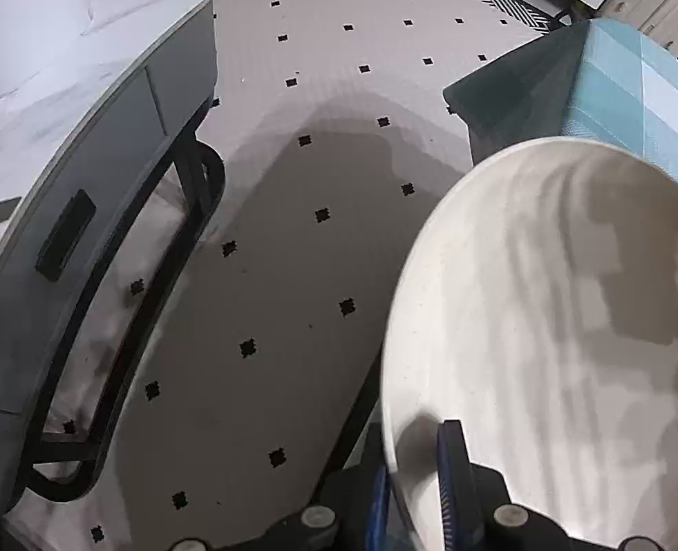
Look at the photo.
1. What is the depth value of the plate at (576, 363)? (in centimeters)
14 centimeters
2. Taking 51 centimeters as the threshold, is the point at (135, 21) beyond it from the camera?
no
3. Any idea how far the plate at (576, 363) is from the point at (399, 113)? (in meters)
0.69 meters
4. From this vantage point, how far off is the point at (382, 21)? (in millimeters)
848 millimeters
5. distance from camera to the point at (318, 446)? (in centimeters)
52 centimeters
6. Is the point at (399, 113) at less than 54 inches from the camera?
yes
